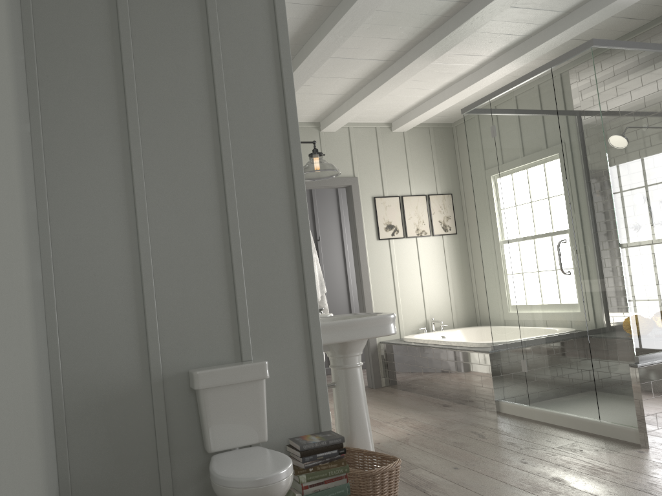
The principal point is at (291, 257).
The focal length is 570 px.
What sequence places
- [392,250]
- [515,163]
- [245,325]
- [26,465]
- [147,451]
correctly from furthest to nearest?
[392,250]
[515,163]
[245,325]
[147,451]
[26,465]

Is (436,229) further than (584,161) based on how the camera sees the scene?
Yes

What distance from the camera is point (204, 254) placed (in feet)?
8.32

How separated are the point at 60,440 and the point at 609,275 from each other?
10.1ft

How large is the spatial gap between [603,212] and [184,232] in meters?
2.47

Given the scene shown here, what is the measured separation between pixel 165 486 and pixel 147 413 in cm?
31

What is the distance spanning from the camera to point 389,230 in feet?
19.9

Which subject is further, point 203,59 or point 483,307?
point 483,307

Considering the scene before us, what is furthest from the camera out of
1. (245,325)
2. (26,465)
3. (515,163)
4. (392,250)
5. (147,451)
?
(392,250)

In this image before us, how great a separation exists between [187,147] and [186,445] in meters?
1.30

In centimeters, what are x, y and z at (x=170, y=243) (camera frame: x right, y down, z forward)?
(-52, -6, 249)

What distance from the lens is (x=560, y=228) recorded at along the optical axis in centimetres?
368

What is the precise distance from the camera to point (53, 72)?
7.83ft

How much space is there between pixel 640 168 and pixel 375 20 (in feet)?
6.16

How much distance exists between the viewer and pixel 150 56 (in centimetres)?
254

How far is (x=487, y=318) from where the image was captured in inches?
244

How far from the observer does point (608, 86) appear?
11.1ft

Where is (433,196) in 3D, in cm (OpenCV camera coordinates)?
(157, -67, 630)

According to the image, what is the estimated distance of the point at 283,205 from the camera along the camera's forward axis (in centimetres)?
269

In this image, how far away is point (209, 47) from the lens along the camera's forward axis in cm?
264

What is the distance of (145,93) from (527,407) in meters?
3.31

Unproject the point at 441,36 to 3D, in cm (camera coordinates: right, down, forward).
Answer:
(104, -152, 393)

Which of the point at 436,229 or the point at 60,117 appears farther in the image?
the point at 436,229
